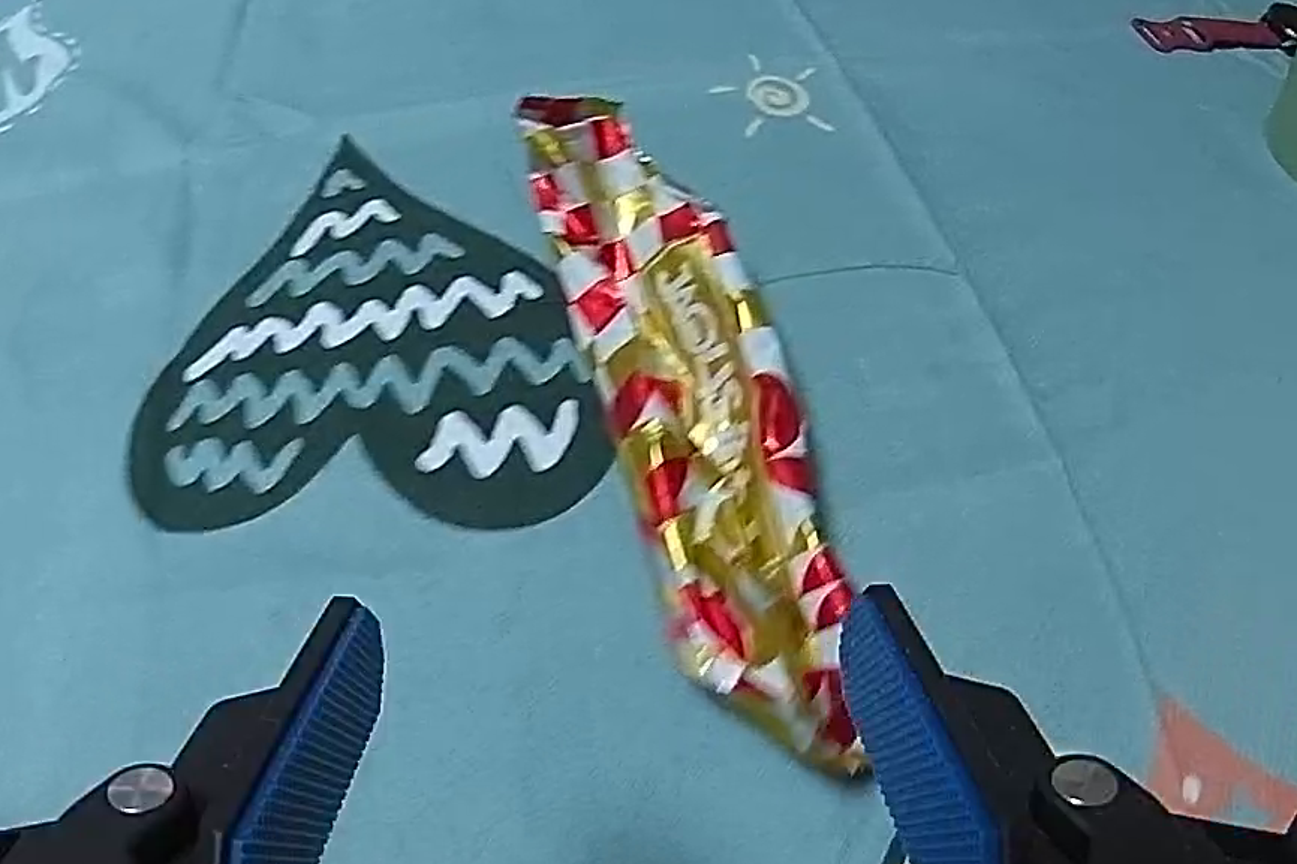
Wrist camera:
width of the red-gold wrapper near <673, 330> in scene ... 5 centimetres
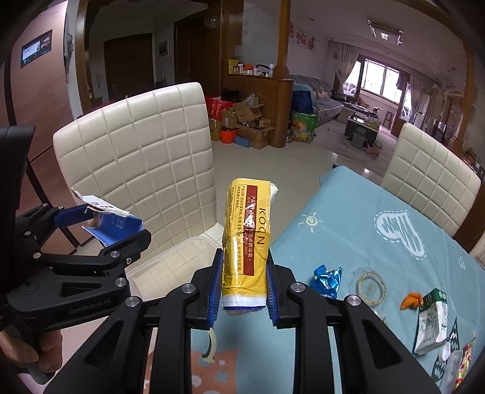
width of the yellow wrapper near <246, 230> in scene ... 3 centimetres
